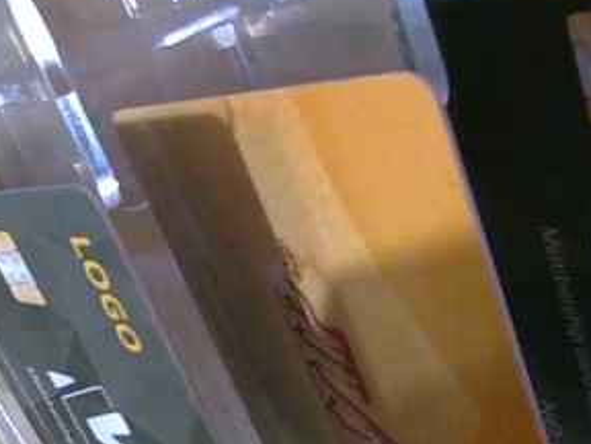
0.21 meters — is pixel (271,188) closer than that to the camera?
yes
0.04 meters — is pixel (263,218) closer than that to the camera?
no
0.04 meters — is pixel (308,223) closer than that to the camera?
no
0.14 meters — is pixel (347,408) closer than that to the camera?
yes
